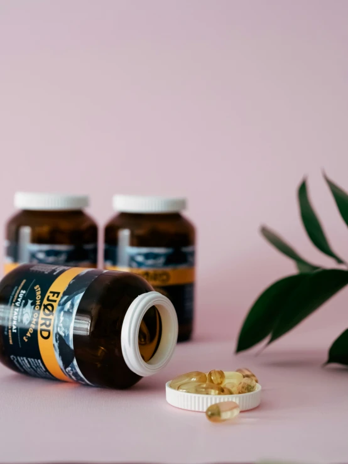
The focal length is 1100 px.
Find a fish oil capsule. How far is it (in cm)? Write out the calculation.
Pixel: (188, 378)
Opposite edges: (170, 383), (205, 375)
Apparent span = √((205 − 170)² + (383 − 375)²) = 36 px
Actual span ≈ 2.0 cm
Depth = focal length × actual span ÷ apparent span = 1100 × 2.0 ÷ 36 = 61.1 cm
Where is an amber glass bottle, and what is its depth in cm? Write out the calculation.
Pixel: (156, 249)
Opposite edges: (125, 195), (190, 337)
Apparent span = √((190 − 125)² + (337 − 195)²) = 156 px
Actual span ≈ 10.9 cm
Depth = focal length × actual span ÷ apparent span = 1100 × 10.9 ÷ 156 = 76.9 cm
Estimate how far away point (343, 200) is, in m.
0.684
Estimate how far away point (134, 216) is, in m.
0.771
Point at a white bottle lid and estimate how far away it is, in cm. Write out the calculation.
Pixel: (211, 399)
Opposite edges: (166, 398), (260, 399)
Apparent span = √((260 − 166)² + (399 − 398)²) = 94 px
Actual span ≈ 5.1 cm
Depth = focal length × actual span ÷ apparent span = 1100 × 5.1 ÷ 94 = 59.7 cm
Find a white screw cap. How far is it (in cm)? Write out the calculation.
Pixel: (49, 201)
Opposite edges: (14, 200), (88, 203)
Apparent span = √((88 − 14)² + (203 − 200)²) = 74 px
Actual span ≈ 5.1 cm
Depth = focal length × actual span ÷ apparent span = 1100 × 5.1 ÷ 74 = 75.8 cm
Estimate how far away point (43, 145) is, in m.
0.919
